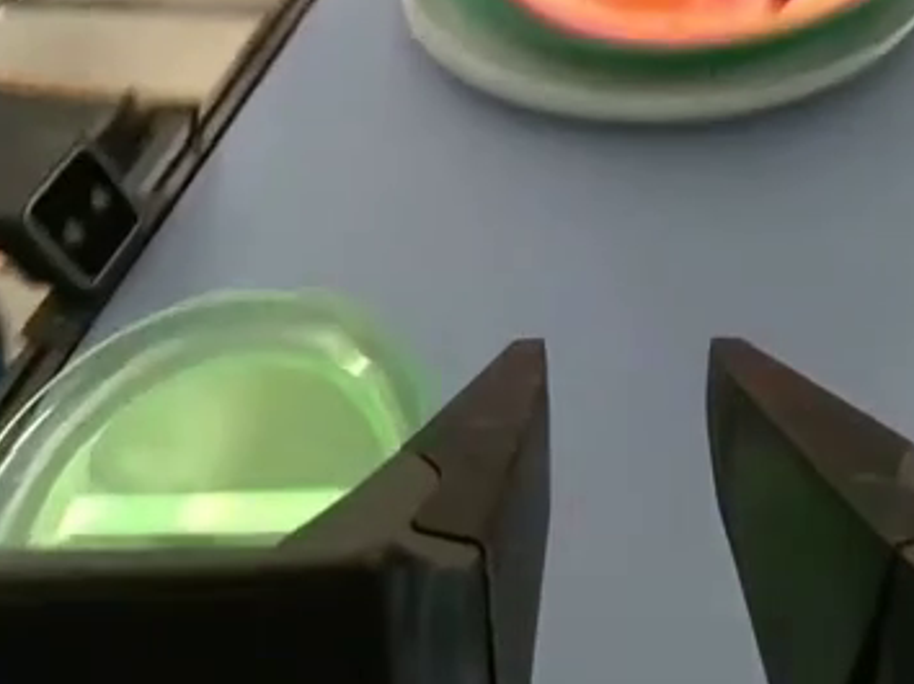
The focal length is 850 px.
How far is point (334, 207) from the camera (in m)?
0.347
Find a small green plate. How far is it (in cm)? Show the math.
Location: (187, 424)
Edges: (21, 425), (423, 405)
Size in pixels = √((423 − 21)² + (425 − 405)²) = 402 px
Actual size ≈ 14.2 cm
Distance from the camera = focal length × actual size / size in pixels = 850 × 14.2 / 402 = 30.0 cm
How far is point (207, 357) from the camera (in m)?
0.304
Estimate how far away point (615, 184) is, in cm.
33.4
